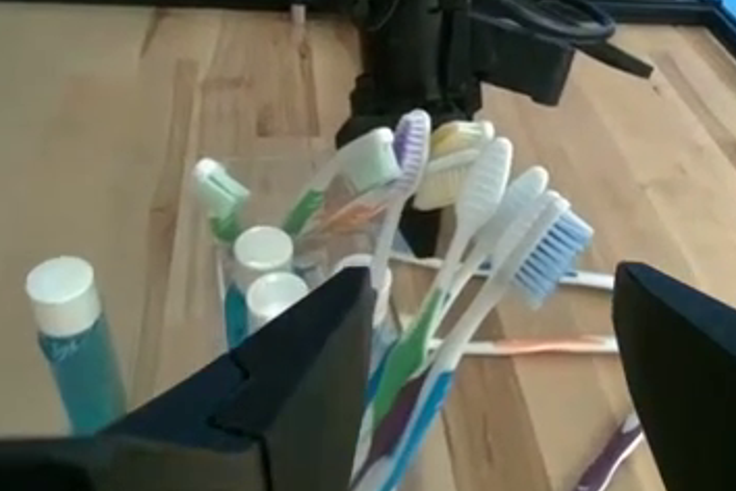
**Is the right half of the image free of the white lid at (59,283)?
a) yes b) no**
a)

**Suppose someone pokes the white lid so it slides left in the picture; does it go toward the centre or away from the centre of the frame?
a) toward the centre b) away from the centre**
b)

